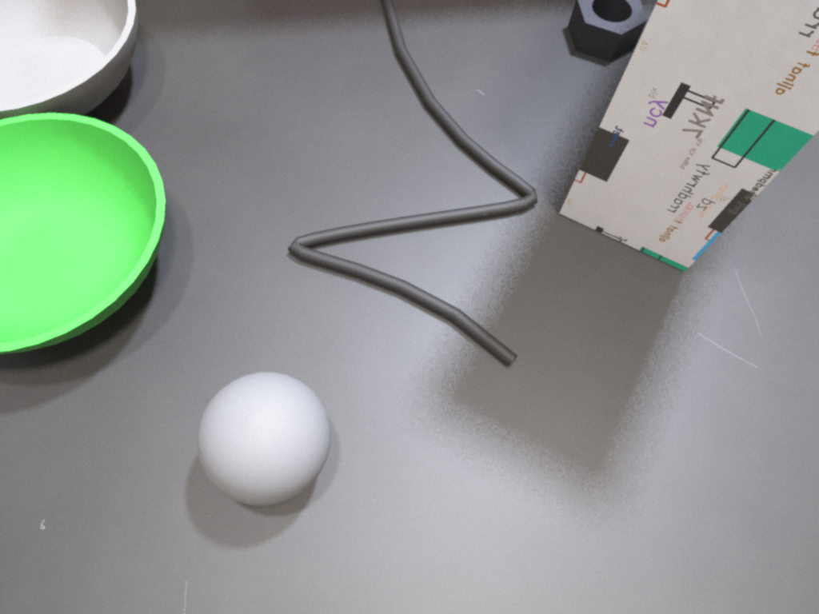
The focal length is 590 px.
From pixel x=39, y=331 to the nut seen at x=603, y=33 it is twenty-eight centimetres.
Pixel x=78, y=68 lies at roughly twenty-eight centimetres from the camera.
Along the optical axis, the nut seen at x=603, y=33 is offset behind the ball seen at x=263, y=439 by twelve centimetres.
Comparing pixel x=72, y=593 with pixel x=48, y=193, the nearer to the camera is pixel x=72, y=593.
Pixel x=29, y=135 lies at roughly twenty-four centimetres from the camera.
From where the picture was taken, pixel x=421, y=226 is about twenty-six centimetres away.
